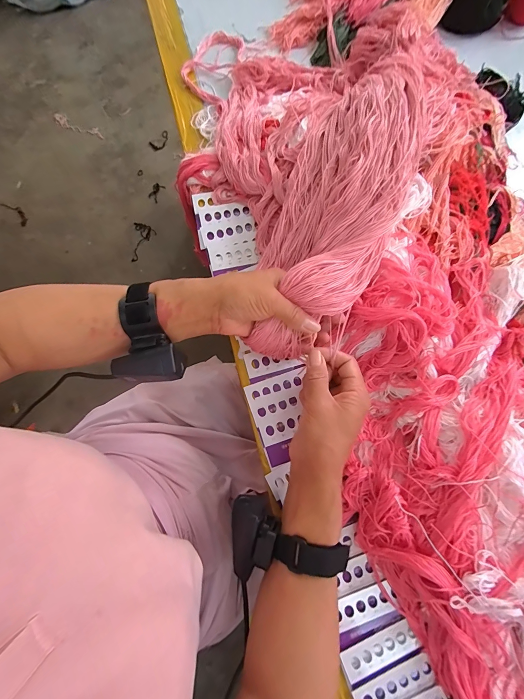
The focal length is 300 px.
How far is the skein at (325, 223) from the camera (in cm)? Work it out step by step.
Endpoints: (385, 62), (299, 353)
True size ≈ 35.0 cm
Size in pixels = √((385 - 299)² + (353 - 62)²) = 303 px
Depth = focal length · true size / size in pixels = 300 · 35.0 / 303 = 34.7 cm
